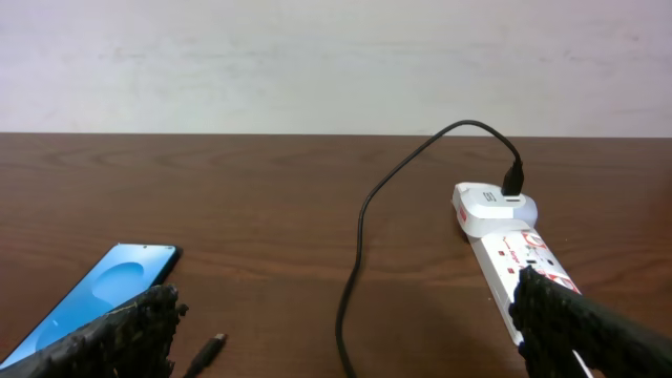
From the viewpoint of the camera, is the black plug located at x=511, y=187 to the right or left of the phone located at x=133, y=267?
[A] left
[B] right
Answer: B
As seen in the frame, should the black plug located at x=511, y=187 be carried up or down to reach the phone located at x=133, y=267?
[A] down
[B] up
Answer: A
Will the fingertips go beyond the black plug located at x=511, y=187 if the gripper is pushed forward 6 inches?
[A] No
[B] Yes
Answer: A
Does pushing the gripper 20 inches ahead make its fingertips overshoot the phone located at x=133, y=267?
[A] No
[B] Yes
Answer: B
